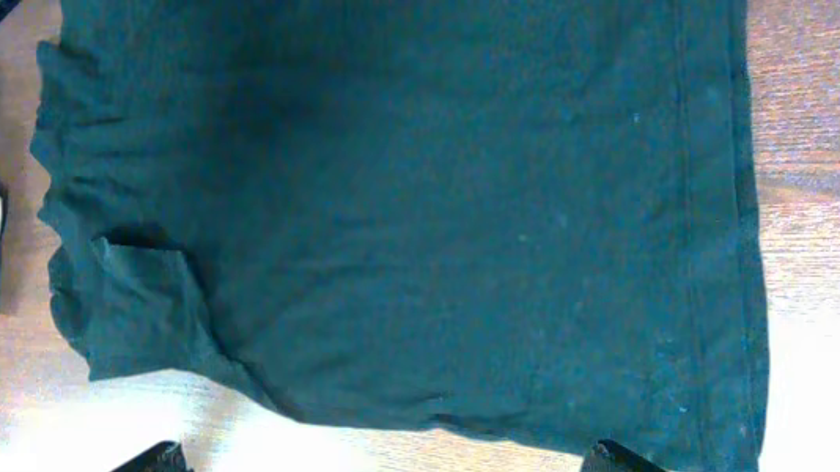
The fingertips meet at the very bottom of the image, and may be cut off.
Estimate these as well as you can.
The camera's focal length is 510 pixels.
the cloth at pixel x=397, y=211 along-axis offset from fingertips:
264 mm
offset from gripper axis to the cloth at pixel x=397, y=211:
right by 7 mm / down by 30 mm
